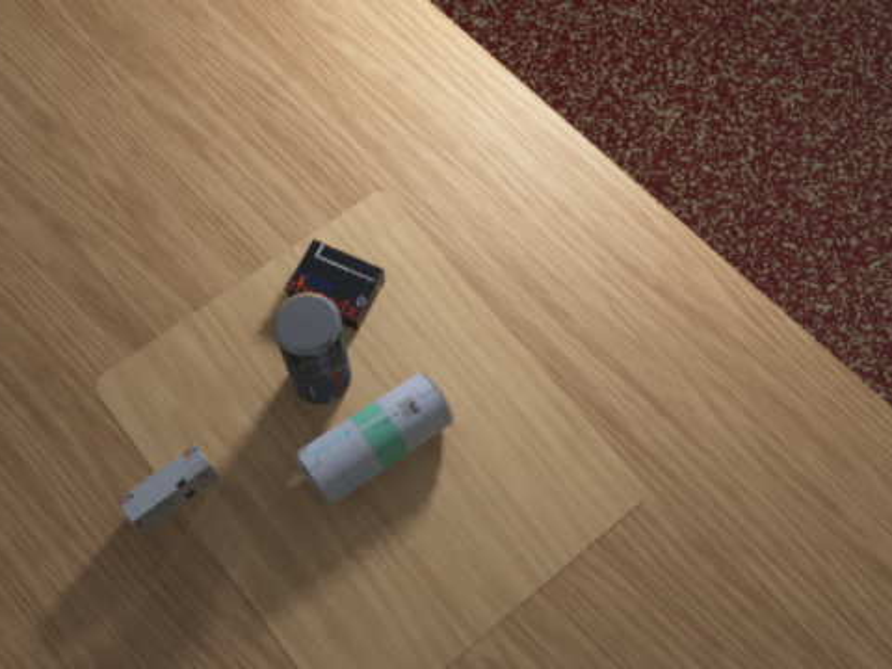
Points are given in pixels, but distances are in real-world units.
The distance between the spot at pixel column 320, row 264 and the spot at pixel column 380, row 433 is 7.0 inches.
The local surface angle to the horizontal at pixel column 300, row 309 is 1 degree.
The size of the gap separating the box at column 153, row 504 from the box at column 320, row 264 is 6.4 inches.
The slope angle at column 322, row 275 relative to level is 0 degrees.
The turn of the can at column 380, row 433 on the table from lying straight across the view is 35 degrees.
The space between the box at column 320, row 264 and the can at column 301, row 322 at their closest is 1.1 inches.
